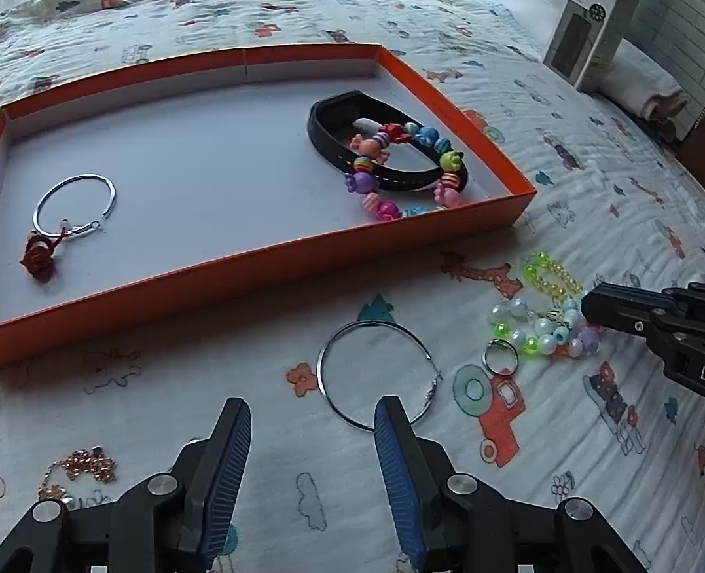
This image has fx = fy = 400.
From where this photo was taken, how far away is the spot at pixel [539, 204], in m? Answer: about 0.258m
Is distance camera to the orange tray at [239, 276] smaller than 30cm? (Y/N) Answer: Y
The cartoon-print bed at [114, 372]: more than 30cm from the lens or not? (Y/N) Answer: N
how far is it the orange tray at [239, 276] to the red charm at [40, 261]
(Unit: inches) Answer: about 3.9in
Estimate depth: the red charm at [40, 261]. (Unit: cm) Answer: about 14.3cm
